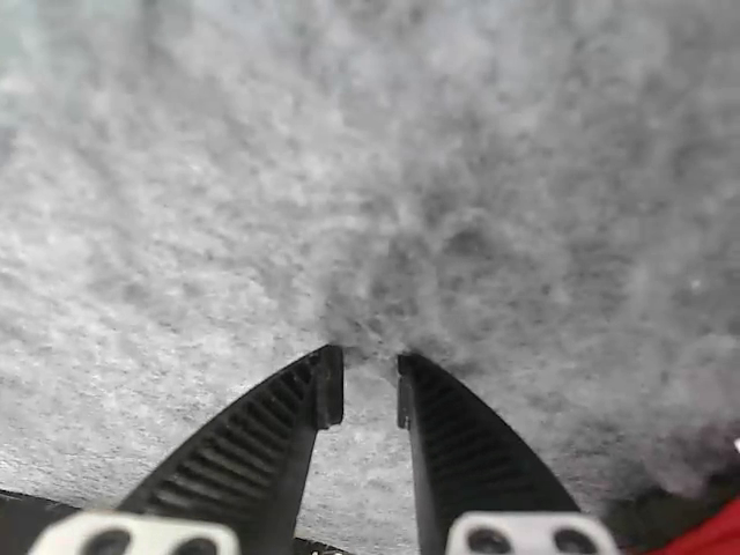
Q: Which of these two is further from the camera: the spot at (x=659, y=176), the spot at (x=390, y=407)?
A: The spot at (x=390, y=407)
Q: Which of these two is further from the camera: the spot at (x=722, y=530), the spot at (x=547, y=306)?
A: The spot at (x=722, y=530)
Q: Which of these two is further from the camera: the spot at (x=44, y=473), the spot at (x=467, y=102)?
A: The spot at (x=44, y=473)
